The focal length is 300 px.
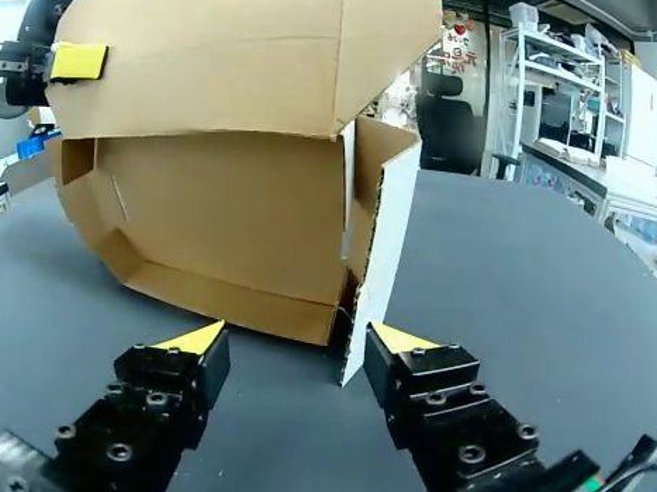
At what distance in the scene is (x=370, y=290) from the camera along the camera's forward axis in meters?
0.125

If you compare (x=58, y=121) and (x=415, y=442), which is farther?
(x=58, y=121)

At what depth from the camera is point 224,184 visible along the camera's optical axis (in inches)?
6.83

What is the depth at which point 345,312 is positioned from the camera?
0.701ft

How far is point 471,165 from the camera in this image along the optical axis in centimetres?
167.4

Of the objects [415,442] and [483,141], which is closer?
[415,442]

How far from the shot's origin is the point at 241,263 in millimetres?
214

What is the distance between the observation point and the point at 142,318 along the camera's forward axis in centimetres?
18.9

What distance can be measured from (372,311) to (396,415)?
0.066m

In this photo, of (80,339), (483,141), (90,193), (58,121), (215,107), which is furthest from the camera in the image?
(483,141)

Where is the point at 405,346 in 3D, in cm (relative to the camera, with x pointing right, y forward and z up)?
(2.6, 9.2, -3.3)

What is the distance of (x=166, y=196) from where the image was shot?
0.190m

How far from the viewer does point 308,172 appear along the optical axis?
157 mm

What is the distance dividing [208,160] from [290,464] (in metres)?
0.175

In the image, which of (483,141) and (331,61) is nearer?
(331,61)

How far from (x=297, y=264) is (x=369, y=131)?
103mm

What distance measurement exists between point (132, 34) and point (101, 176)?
13.7 cm

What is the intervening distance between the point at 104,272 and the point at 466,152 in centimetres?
188.2

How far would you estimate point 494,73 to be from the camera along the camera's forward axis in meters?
2.372

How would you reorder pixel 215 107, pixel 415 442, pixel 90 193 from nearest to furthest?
pixel 415 442 → pixel 215 107 → pixel 90 193

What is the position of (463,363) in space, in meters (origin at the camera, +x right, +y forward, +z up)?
(0.040, 0.076, -0.035)

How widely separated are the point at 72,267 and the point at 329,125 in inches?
12.14

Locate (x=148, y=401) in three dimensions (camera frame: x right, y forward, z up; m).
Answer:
(-0.046, 0.060, -0.043)
